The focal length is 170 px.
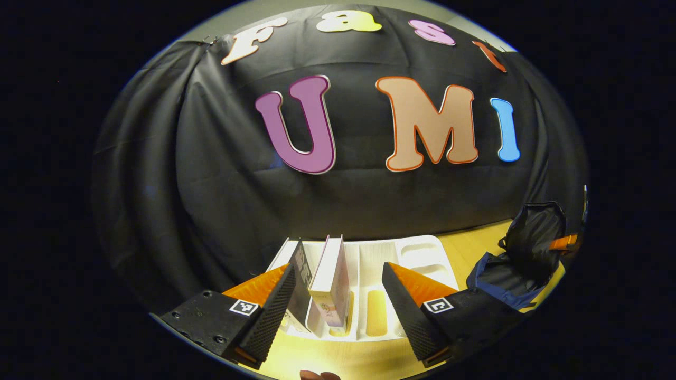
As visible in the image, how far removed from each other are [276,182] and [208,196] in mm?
291

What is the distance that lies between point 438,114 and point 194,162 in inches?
34.80

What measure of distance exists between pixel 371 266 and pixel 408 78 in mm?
623

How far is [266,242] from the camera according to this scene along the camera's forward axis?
680mm

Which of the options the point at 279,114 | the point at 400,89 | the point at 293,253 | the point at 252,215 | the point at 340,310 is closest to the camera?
the point at 340,310

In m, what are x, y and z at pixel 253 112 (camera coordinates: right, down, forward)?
(-0.311, -0.337, 0.500)

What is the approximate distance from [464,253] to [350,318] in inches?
19.08

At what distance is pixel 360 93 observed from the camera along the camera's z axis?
1.363 feet

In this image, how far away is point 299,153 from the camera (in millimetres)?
526

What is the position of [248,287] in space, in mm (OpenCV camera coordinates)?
(-61, 74, 87)

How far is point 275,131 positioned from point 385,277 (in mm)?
568

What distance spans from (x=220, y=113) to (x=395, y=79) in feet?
2.170

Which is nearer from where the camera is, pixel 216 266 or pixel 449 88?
pixel 449 88

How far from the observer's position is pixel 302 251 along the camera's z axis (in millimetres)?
338

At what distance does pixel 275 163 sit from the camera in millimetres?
578

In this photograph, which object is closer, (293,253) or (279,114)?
(293,253)

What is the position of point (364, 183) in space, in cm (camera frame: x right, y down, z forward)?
(8.5, -3.2, 53.8)

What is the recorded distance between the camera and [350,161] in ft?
1.678

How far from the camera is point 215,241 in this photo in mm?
539

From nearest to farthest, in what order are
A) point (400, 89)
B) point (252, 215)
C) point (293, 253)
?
point (293, 253), point (400, 89), point (252, 215)

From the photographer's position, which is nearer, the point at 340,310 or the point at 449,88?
the point at 340,310

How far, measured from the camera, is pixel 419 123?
0.408 m

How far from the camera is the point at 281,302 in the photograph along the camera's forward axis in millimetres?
91
